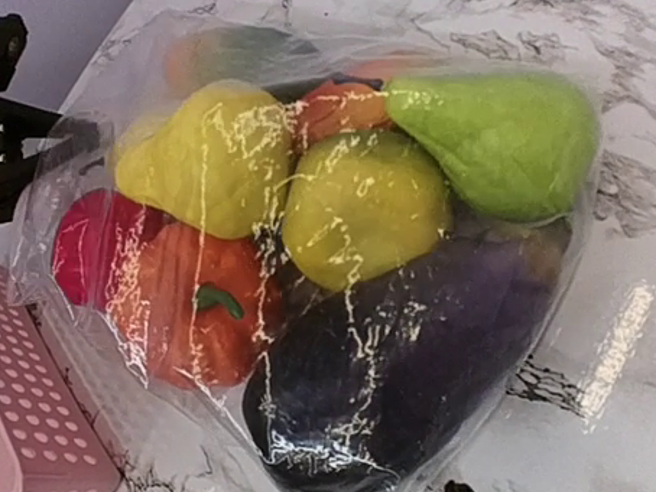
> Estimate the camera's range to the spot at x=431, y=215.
17.2 centimeters
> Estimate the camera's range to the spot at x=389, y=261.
16.8 centimeters
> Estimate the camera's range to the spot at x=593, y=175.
20.9 centimeters
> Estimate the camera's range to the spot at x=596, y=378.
18.4 centimeters
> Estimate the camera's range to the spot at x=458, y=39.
27.3 centimeters
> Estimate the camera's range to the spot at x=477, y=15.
27.3 centimeters
